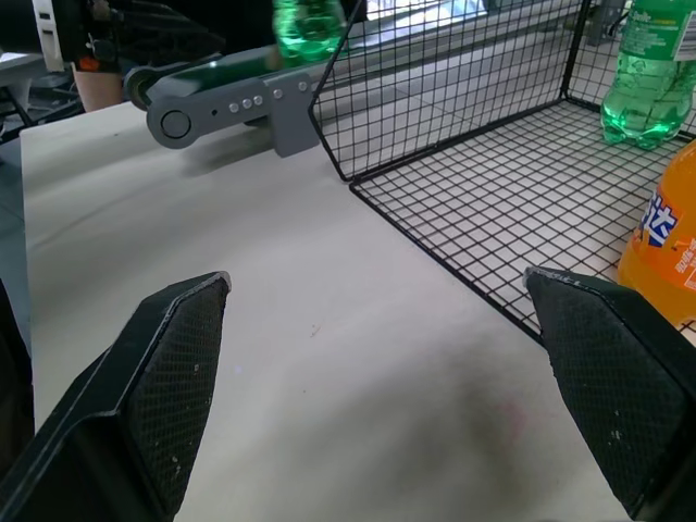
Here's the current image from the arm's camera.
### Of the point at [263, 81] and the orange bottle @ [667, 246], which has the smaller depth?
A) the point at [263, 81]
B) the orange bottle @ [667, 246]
B)

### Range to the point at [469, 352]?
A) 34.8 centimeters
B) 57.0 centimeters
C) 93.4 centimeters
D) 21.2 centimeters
D)

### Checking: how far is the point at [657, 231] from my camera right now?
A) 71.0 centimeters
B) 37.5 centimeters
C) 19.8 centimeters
C)

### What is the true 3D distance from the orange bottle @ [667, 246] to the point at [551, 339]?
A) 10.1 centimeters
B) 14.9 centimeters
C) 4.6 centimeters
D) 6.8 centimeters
B)

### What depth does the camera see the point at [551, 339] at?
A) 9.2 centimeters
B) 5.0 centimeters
A)

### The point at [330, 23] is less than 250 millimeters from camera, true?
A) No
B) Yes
A)

